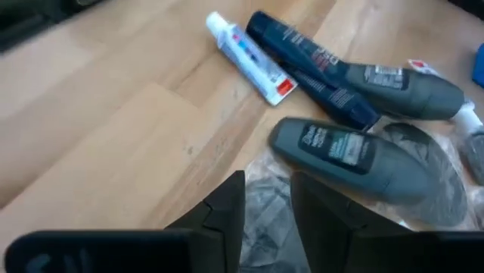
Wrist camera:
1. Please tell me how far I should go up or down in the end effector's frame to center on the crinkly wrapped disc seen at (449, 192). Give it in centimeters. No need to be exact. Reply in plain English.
In the gripper's own frame, the vertical correction needed to align with the crinkly wrapped disc seen at (449, 192) is 6 cm down.
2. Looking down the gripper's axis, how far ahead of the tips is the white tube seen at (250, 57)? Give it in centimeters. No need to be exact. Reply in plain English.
Moving straight along its axis, the tool tip reaches the level of the white tube seen at (250, 57) after 13 cm.
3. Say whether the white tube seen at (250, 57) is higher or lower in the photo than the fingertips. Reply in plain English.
The white tube seen at (250, 57) is higher in the photo.
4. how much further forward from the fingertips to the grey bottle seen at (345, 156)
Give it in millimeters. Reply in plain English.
Ignoring sideways offset, the grey bottle seen at (345, 156) is ahead of the fingertips along the gripper's axis by 55 mm.
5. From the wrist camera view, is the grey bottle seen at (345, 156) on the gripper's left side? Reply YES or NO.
NO.
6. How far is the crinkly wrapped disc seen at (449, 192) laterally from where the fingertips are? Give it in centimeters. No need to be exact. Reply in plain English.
Laterally, the crinkly wrapped disc seen at (449, 192) lies away from the gripper tips by 17 cm to the right.
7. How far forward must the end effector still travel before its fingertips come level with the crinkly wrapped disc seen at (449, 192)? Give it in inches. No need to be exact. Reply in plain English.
The forward offset of the crinkly wrapped disc seen at (449, 192) from the gripper's fingertips along the tool axis is 3 in.
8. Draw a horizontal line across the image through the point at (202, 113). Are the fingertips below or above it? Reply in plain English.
In the image, the fingertips are below the point at (202, 113).
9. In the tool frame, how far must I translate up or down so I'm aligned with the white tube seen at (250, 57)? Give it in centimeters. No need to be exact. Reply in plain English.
The up/down move of the end effector in its own frame that lines it up with the white tube seen at (250, 57) is 5 cm up.
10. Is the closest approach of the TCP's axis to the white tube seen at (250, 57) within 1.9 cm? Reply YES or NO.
NO.
